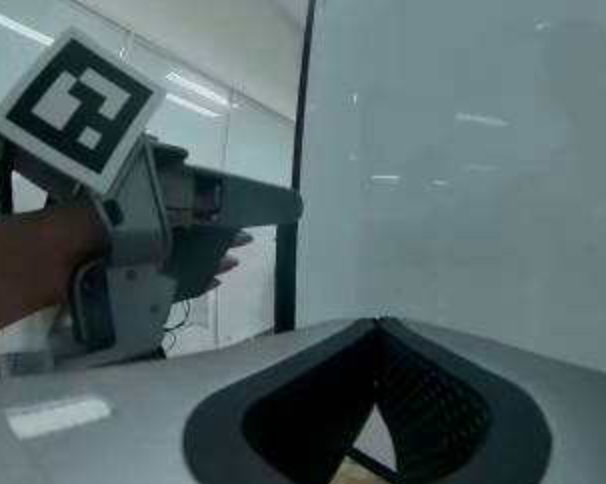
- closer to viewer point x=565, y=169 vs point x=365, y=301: Point x=565, y=169.
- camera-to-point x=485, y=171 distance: 8.2 inches.
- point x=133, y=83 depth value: 5.2 inches.
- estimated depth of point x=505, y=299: 7.9 inches.
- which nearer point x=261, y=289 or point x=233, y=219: Point x=233, y=219.
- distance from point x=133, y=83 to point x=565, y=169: 10.6 inches.
